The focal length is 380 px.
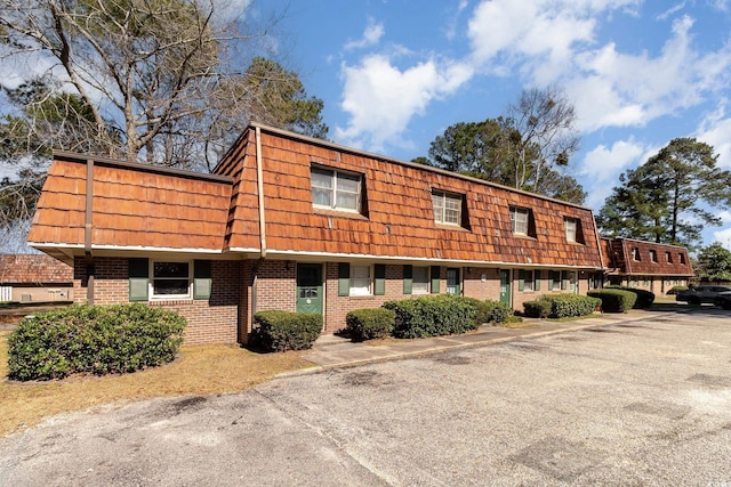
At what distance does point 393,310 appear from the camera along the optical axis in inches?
464

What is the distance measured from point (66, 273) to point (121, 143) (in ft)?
72.4

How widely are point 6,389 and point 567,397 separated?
377 inches

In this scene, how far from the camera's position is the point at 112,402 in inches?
233

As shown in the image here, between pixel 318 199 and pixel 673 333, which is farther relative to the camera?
pixel 673 333

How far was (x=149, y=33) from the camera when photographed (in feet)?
56.1

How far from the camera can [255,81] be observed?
726 inches

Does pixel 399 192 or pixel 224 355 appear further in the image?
pixel 399 192

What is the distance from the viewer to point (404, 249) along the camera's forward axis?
41.0 feet

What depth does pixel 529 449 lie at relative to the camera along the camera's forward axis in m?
4.44

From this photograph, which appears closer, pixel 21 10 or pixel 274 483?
pixel 274 483

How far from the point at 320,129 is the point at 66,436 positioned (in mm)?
23313

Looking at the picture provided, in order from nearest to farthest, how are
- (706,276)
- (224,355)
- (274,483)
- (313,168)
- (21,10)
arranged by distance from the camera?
(274,483) < (224,355) < (313,168) < (21,10) < (706,276)

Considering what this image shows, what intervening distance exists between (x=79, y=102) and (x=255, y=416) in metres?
19.2

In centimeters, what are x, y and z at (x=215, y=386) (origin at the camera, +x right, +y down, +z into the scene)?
(-271, 257, 677)

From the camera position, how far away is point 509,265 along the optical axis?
16172mm

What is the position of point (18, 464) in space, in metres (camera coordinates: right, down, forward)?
(-3.74, 2.39, 4.05)

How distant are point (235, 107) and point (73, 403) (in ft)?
47.7

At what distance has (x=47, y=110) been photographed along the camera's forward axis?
15.8 metres

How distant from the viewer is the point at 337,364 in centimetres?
830

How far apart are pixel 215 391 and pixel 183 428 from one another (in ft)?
5.00

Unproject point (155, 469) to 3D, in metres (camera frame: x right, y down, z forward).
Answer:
(-2.20, 2.38, 3.95)

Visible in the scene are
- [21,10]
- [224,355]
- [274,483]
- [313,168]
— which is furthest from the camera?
[21,10]
